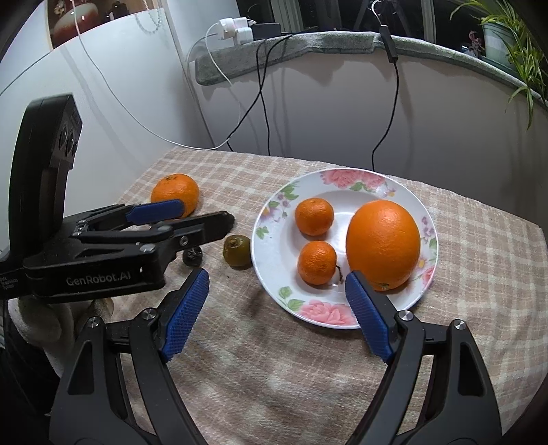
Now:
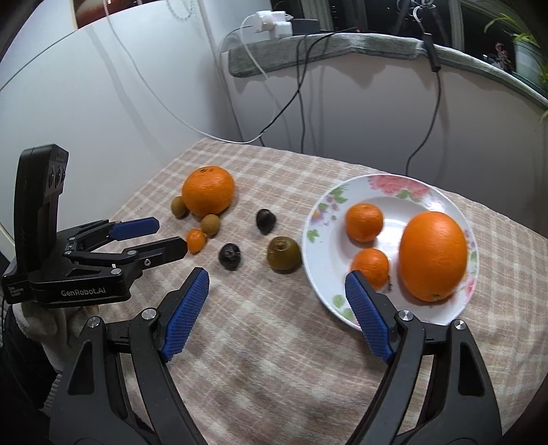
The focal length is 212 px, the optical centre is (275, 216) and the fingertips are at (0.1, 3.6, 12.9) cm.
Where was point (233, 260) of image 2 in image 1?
[194, 259]
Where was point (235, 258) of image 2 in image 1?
[196, 258]
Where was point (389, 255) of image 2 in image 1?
[337, 246]
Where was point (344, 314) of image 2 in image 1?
[289, 304]
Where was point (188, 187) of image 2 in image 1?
[155, 195]
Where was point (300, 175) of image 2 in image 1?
[259, 176]
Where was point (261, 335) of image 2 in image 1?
[220, 327]
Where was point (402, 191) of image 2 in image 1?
[356, 183]
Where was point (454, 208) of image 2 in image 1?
[411, 196]
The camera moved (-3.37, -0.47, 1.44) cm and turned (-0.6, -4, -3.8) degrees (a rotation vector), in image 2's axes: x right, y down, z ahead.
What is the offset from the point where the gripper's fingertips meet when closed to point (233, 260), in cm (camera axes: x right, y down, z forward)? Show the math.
Match in image 1: (194, 259)
Lens distortion: too large to triangulate
Depth by eye ≈ 20.8 cm
Right of the camera ≈ -4.3 cm
Down from the camera ≈ 4.5 cm
From the fingertips = (right, down, depth) − fingertips = (-4.3, 4.5, 20.8) − (0.1, 3.6, 12.9) = (-4.4, 0.9, 7.9) cm
Would the fingertips close on that exact spot? no
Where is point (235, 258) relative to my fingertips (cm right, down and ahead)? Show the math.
Match in image 1: (196, 258)
Lens distortion: too large to triangulate
Depth by eye ≈ 20.9 cm
Right of the camera ≈ -4.1 cm
Down from the camera ≈ 4.4 cm
From the fingertips = (right, down, depth) − fingertips = (-4.1, 4.4, 20.9) − (0.1, 3.6, 12.9) = (-4.2, 0.8, 8.0) cm
Would the fingertips close on that exact spot? no
